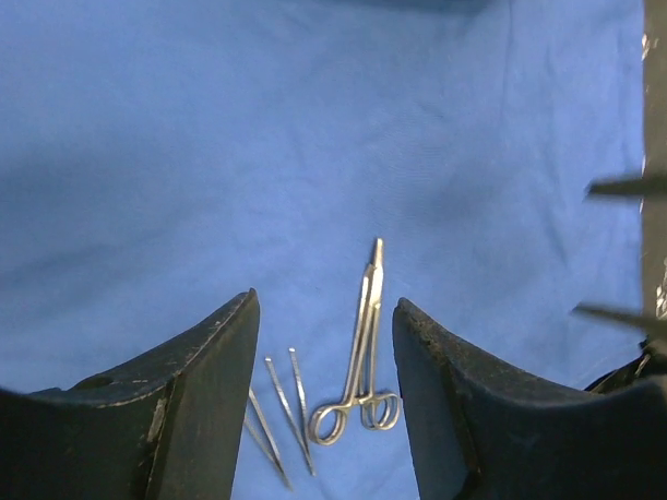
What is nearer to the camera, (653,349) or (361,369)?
(361,369)

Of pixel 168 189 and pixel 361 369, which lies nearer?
pixel 168 189

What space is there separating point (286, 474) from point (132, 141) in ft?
0.742

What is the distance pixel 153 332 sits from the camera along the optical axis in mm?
221

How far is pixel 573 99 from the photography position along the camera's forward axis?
32.8 centimetres

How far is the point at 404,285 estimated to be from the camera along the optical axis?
29.3 centimetres

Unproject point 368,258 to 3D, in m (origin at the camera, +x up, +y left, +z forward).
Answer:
(-0.005, -0.022, 0.274)

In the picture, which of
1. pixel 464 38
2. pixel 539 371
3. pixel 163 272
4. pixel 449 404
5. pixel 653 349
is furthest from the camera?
pixel 653 349

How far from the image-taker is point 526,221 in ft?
1.098

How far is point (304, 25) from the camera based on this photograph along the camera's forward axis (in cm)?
22.2

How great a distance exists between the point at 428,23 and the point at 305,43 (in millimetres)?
83

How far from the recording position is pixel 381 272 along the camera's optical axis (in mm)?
279

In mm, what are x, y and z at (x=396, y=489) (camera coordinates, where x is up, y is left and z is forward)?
(-189, -50, 337)

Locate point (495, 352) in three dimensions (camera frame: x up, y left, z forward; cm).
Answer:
(-8.4, -13.3, 35.2)

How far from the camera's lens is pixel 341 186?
0.830ft

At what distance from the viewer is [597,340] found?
1.376 feet

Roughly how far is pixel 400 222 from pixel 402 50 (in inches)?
4.07

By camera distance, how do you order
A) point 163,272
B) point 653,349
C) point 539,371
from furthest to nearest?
point 653,349 → point 539,371 → point 163,272

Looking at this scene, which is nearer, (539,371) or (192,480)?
(192,480)

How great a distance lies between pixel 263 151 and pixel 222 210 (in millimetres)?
38

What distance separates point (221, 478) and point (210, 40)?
188 millimetres

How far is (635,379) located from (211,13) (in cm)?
53.5

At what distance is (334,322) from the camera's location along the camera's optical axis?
273mm
